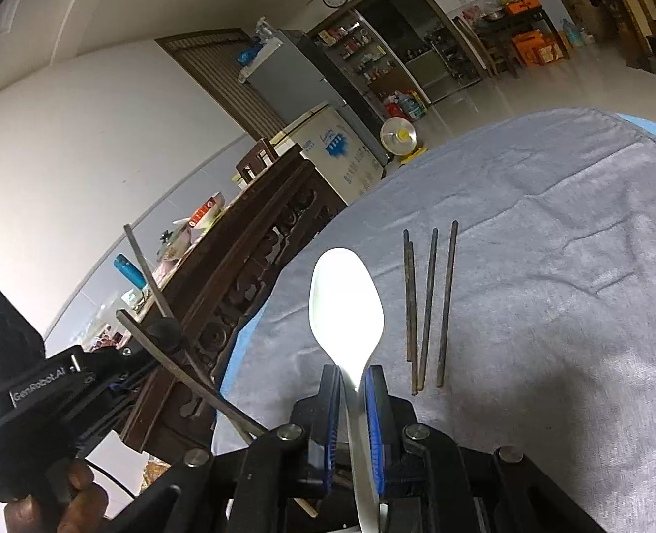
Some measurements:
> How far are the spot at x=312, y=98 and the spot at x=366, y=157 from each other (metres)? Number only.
0.86
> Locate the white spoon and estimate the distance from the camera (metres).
x=346, y=302, 0.13 metres
